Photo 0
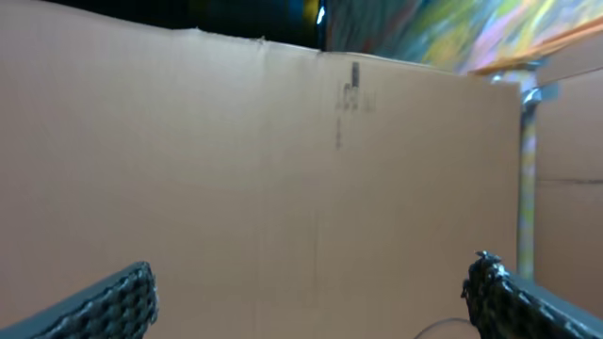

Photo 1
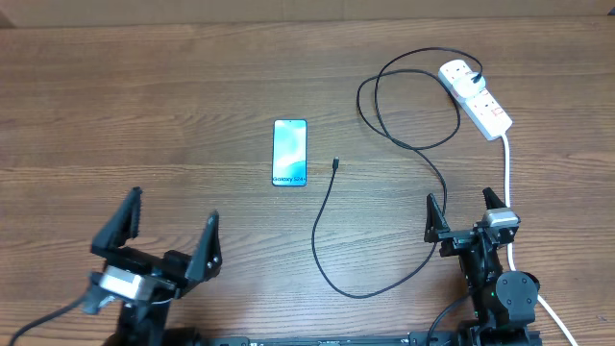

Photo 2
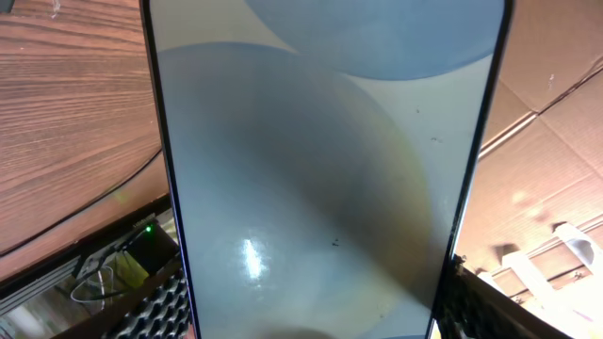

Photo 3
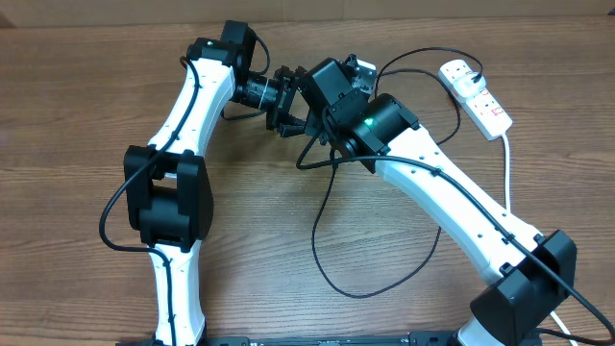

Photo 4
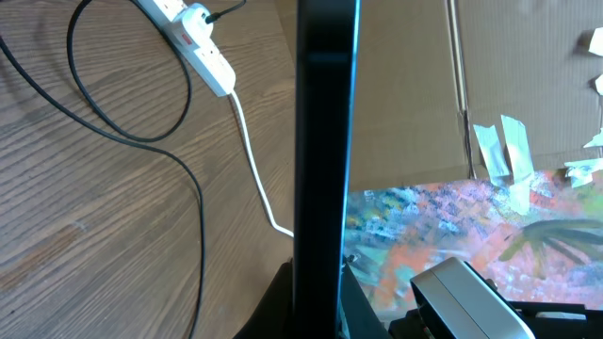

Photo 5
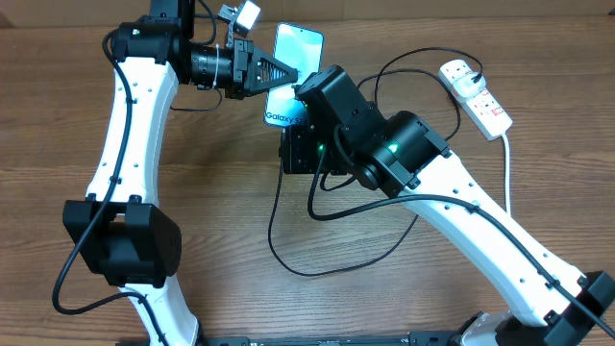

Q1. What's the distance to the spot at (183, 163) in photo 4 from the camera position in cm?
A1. 45.8 centimetres

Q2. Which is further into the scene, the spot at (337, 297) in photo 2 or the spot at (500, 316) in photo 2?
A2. the spot at (337, 297) in photo 2

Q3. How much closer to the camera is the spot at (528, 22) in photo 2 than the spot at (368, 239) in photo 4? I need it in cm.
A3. 49.7 centimetres

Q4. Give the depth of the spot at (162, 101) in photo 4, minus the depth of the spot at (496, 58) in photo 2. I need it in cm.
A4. 37.9 centimetres

